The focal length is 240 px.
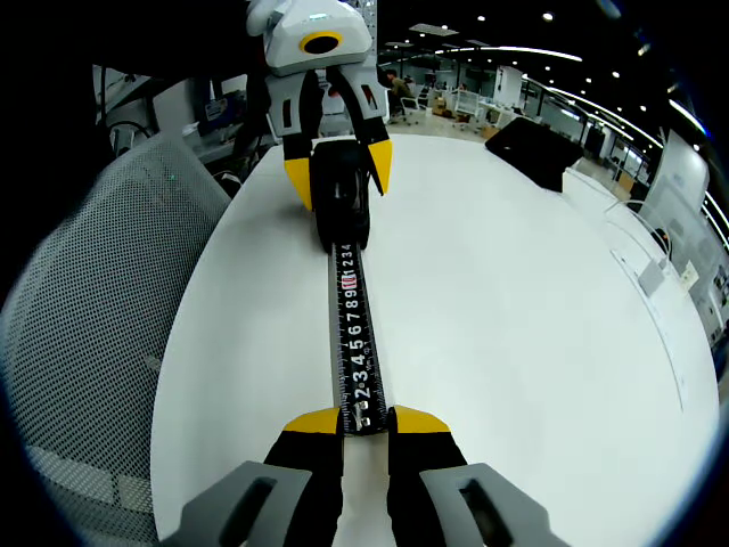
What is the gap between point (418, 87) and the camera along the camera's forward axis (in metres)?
3.241

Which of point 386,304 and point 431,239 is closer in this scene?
point 386,304

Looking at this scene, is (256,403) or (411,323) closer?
(256,403)

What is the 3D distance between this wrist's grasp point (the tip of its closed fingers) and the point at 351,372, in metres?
0.020

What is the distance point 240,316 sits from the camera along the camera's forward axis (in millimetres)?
165

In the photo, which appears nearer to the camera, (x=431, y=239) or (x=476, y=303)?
(x=476, y=303)

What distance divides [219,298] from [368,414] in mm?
152

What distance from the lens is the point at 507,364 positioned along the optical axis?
13.9cm

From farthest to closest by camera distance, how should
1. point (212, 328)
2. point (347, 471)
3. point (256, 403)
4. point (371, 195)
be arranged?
point (371, 195) → point (212, 328) → point (256, 403) → point (347, 471)

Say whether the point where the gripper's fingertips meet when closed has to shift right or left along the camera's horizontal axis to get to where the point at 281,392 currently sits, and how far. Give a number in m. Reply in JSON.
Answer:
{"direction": "left", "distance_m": 0.055}

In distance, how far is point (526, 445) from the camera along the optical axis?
10.2 centimetres

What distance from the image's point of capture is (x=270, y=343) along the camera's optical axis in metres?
0.152

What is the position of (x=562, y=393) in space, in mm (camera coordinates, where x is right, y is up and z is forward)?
(142, -76, 119)

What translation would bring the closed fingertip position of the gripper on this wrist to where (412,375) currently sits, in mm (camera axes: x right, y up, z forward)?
(24, 9, 13)

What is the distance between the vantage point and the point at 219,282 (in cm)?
18.8

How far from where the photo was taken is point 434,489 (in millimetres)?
45

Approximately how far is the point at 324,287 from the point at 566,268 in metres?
0.259

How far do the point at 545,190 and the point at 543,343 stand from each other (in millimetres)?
361

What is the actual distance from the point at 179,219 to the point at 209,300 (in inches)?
5.26

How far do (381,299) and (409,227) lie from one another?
0.312 feet

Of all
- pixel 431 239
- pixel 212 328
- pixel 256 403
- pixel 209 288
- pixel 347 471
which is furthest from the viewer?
pixel 431 239

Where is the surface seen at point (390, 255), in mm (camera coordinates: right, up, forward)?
(20, 29, 205)

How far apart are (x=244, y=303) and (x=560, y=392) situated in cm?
25.1

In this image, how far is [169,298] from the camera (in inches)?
7.28

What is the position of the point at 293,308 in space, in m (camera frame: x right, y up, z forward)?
(-0.053, -0.014, 0.170)

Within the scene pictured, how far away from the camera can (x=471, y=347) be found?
14.9 cm

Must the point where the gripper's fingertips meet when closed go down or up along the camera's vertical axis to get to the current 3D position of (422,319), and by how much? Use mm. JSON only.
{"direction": "up", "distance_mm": 41}
